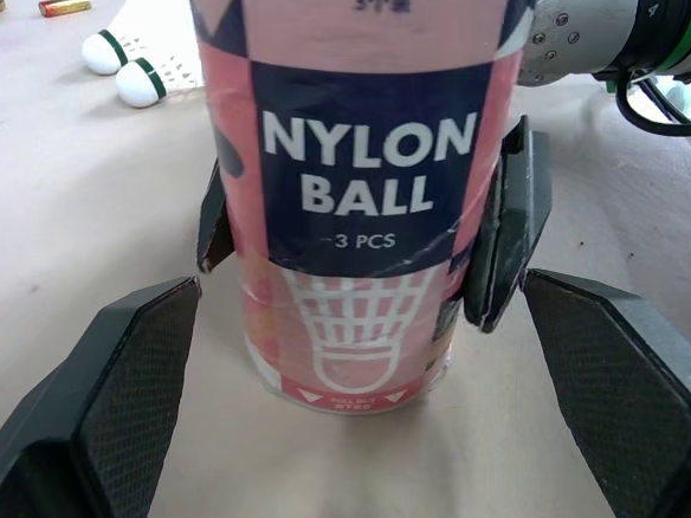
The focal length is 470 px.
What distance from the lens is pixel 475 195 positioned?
0.088m

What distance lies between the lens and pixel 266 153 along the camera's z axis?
0.076 m

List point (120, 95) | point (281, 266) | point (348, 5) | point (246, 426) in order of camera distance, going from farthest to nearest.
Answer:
1. point (120, 95)
2. point (246, 426)
3. point (281, 266)
4. point (348, 5)

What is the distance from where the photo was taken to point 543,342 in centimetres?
8.9

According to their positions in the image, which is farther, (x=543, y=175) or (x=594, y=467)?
(x=543, y=175)

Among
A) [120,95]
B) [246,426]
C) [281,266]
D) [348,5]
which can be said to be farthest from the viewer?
[120,95]

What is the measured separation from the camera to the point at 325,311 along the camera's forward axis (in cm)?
9.6

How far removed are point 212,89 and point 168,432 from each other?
0.060 meters

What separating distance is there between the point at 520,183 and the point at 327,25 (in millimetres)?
67

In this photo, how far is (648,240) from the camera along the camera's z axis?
18.0 cm

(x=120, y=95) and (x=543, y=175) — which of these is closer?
(x=543, y=175)

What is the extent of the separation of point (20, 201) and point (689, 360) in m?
0.243

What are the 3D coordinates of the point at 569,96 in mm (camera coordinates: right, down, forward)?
(139, -101, 288)

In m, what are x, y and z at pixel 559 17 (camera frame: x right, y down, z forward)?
(0.097, -0.110, 0.210)

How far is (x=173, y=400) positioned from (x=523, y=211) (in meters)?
0.082

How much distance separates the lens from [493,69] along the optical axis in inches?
2.80

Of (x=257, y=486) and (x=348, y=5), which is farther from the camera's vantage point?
(x=257, y=486)

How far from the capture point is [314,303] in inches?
3.75

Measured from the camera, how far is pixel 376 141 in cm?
7.2

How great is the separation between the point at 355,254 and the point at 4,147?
24.8 cm

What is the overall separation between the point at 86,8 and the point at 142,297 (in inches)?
18.69

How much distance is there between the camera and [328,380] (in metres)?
0.114

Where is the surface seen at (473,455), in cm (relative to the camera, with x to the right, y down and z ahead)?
(3.2, 4.9, 11.6)
